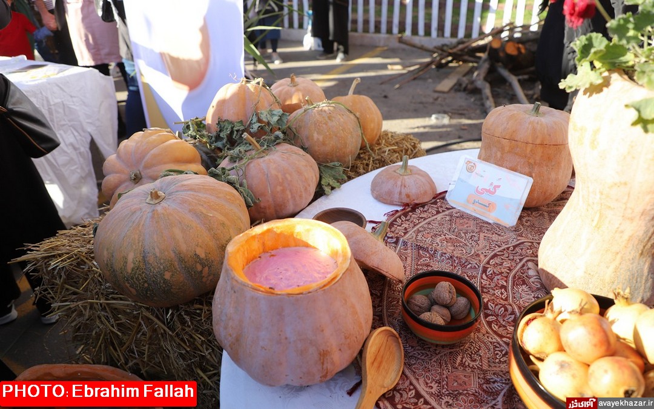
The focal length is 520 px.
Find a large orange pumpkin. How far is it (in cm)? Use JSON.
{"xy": [293, 312], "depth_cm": 78.8}
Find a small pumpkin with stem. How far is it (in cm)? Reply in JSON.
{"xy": [530, 146], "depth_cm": 119.9}
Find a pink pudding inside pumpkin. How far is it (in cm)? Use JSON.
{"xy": [289, 268], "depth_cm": 87.6}
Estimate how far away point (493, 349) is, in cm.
91.2
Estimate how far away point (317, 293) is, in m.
0.787
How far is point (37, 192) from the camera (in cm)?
170.7
